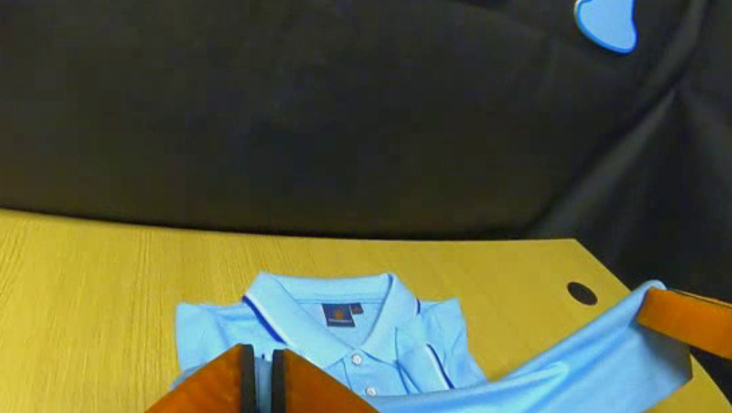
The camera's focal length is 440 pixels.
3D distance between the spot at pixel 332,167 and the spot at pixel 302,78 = 0.11 metres
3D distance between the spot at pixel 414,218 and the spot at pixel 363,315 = 0.17 metres
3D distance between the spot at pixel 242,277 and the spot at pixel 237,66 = 0.21 metres
